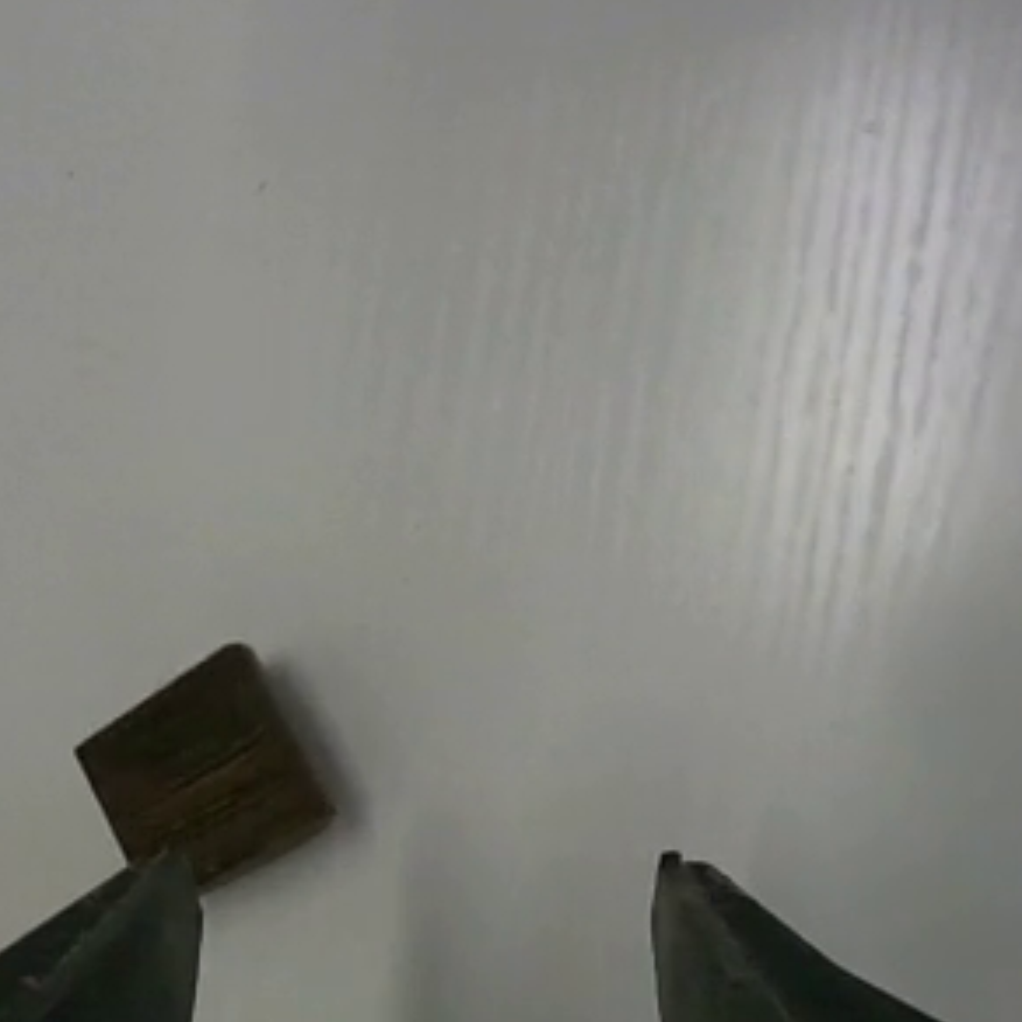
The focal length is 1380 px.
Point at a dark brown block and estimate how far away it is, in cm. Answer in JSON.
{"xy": [197, 771], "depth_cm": 20.7}
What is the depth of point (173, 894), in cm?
14.4
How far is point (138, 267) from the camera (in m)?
0.223
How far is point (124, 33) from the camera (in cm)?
22.1
